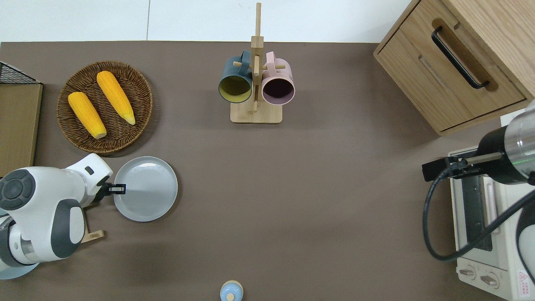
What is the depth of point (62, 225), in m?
0.522
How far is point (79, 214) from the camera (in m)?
0.564
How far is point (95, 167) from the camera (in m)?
0.639
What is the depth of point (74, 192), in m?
0.584
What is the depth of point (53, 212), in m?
0.519
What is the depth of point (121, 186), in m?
0.751
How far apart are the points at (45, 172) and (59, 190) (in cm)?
3.9
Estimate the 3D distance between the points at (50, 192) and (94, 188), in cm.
12.0
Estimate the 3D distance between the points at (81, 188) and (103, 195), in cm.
10.6
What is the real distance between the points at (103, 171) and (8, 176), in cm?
16.8
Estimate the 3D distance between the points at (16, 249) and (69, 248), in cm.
7.8
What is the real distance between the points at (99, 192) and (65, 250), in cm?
17.9
